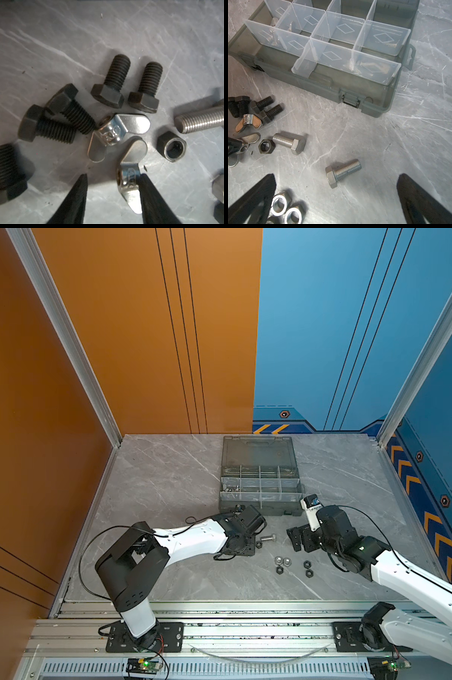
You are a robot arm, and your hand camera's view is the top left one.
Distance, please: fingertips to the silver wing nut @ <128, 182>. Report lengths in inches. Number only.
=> 0.5
